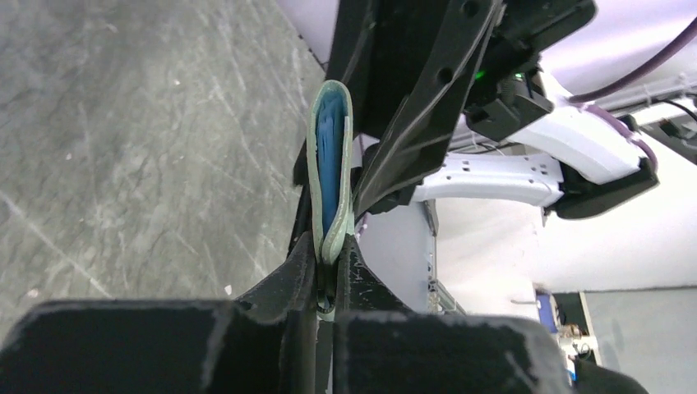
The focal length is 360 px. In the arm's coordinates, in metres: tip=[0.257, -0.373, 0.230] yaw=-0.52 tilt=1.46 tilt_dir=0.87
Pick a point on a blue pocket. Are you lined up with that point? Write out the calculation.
Blue pocket: pixel (330, 156)
Going straight down, the gripper lands at: (87, 294)
Error right in the image ≈ -0.025 m, after correcting for the viewing angle (in raw pixels, the point is right of the landing spot)
Error up in the image ≈ 0.022 m
Image right, in the arm's axes = (cos(yaw), sin(yaw)) = (cos(-0.52), sin(-0.52)) = (0.868, -0.497)
Image up, in the arm's axes = (-sin(yaw), cos(yaw)) = (0.497, 0.868)
Move = error right × image right + error up × image up = -0.025 × (0.868, -0.497) + 0.022 × (0.497, 0.868) = (-0.011, 0.032) m
Target = tip + move = (0.257, -0.373) + (-0.011, 0.032) = (0.246, -0.341) m
Distance to move = √((-0.011)² + 0.032²) = 0.034 m
Lined up (within 0.02 m)? 0.034 ≥ 0.02, so no
